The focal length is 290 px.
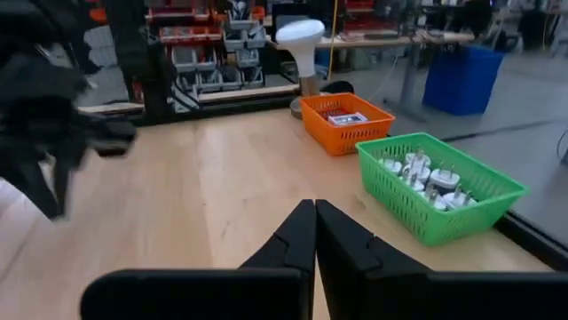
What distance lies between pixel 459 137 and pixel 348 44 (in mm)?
1265

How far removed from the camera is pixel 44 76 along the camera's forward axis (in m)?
0.26

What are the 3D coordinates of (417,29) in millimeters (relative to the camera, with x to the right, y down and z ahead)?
(1268, -1258, 2727)

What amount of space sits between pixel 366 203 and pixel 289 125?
26.9 centimetres

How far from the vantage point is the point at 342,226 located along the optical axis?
8.1cm

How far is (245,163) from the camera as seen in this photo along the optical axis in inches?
17.88

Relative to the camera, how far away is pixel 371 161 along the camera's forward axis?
34.7 cm

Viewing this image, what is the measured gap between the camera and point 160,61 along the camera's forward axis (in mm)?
549

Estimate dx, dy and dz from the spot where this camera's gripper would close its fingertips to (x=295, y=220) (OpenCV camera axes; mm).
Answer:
(-7, -1, -25)

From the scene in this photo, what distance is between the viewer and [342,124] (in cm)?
49.4

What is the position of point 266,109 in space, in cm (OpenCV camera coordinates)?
(-4.3, -11.9, 66.4)

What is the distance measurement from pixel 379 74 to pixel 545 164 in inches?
104.53

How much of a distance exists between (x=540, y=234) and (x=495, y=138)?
2703 mm

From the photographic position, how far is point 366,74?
4.39m

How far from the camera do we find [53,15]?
321 mm

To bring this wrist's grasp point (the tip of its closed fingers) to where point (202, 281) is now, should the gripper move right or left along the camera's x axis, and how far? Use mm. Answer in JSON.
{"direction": "left", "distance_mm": 21}

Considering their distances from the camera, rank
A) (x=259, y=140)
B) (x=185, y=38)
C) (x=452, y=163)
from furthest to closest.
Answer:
(x=185, y=38)
(x=259, y=140)
(x=452, y=163)

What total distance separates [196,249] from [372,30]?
9.649 ft

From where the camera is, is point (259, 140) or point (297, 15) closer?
point (259, 140)

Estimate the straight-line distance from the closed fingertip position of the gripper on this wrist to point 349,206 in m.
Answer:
0.26

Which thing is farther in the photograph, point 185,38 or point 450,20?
point 450,20

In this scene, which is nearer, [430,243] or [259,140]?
[430,243]

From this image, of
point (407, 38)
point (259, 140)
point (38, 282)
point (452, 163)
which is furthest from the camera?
point (407, 38)

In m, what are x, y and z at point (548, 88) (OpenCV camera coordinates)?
(3.379, -0.932, 3.640)

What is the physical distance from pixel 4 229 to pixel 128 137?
0.571 ft

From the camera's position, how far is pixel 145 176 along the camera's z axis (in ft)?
1.39

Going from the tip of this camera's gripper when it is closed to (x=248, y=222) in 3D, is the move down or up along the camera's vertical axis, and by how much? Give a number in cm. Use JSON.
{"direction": "down", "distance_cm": 5.3}
